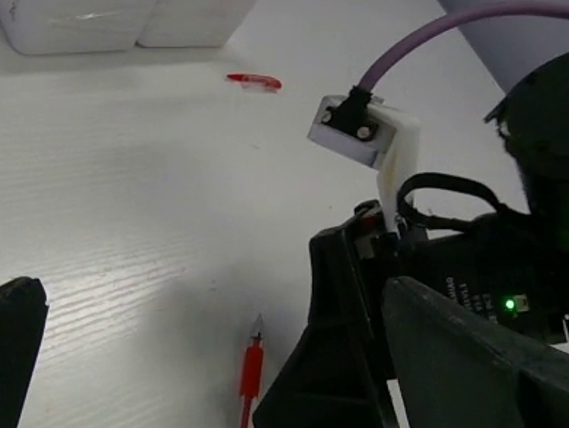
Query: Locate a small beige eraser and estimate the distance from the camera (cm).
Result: Not in view.
Query: Find which of the small red cap and the surface at (275, 265) lies farther from the camera.
Result: The small red cap.
Query: Quick one: depth of the surface at (512, 98)?
Result: 20.7 centimeters.
